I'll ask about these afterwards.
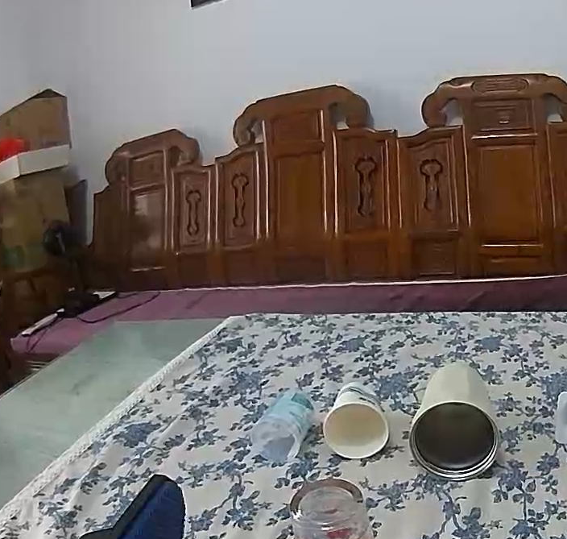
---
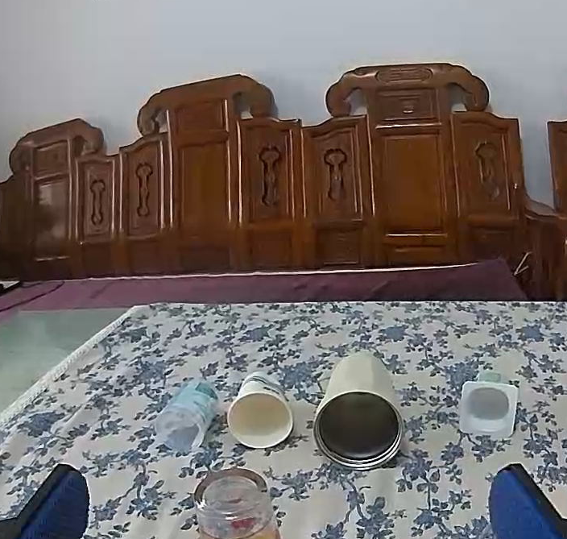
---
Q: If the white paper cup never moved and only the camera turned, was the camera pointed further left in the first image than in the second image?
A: yes
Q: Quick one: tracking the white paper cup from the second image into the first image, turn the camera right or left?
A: right
